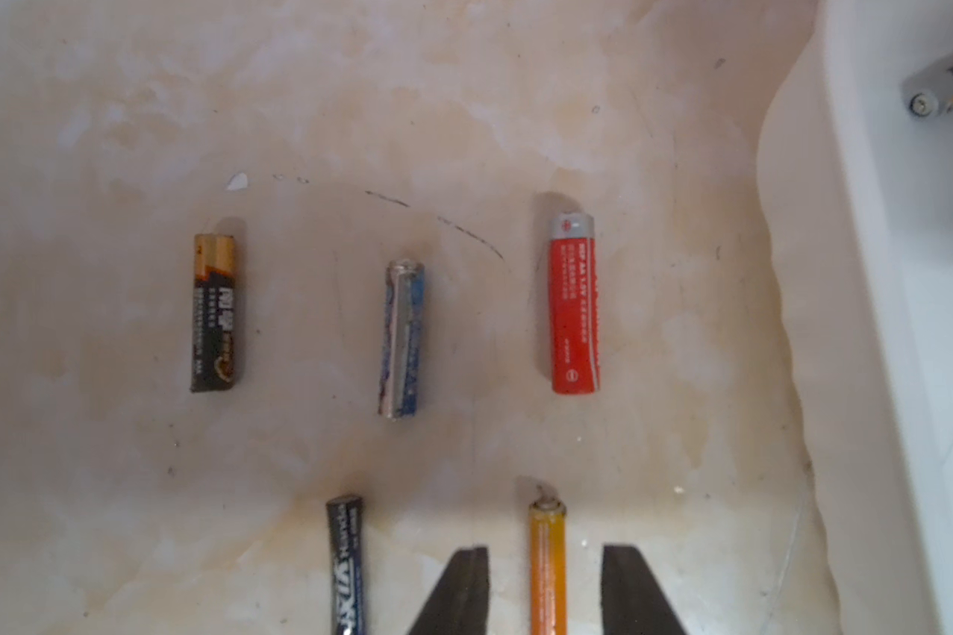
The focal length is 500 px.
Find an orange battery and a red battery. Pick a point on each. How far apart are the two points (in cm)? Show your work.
Orange battery: pixel (545, 511), depth ≈ 13.8 cm
Red battery: pixel (570, 247), depth ≈ 14.2 cm
Gap across the image ≈ 6.9 cm
Depth gap = 14.2 - 13.8 = 0.4 cm
Distance = sqrt(gap across the image^2 + depth gap^2) = sqrt(6.9^2 + 0.4^2) = 6.9 cm
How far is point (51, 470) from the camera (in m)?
0.15
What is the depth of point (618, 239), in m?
0.15
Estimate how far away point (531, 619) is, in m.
0.14
